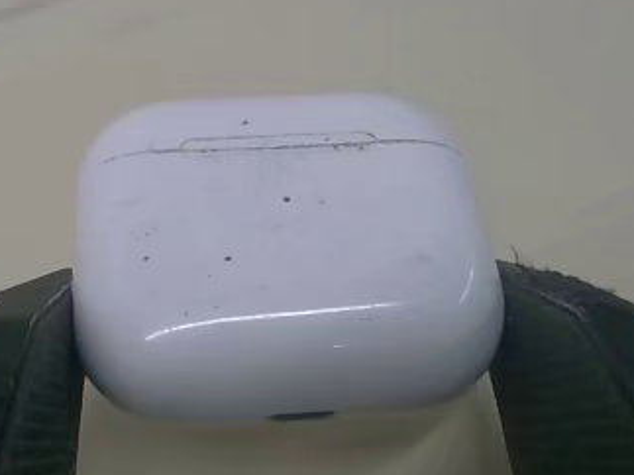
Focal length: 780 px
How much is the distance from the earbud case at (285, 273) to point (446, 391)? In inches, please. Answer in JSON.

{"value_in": 0.9}

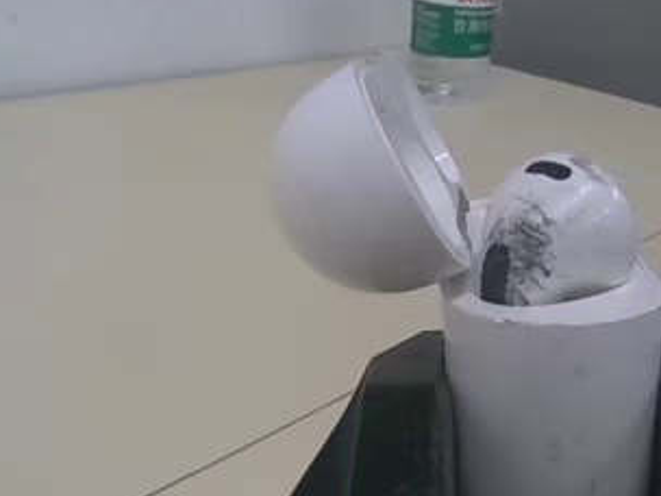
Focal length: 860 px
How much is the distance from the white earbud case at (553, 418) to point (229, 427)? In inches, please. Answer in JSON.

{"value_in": 8.5}

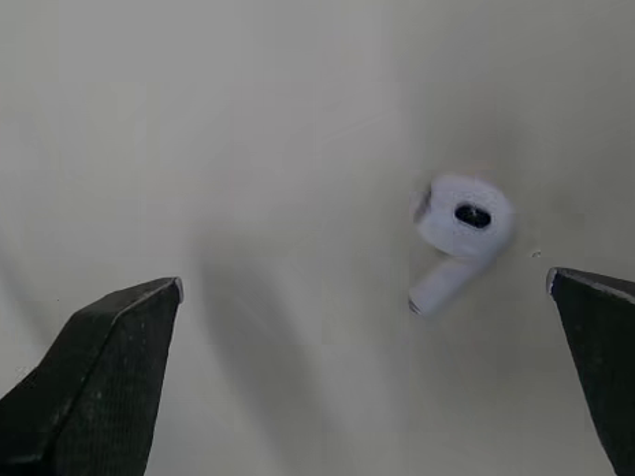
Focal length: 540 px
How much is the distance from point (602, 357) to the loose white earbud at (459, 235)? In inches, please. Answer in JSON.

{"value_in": 1.3}

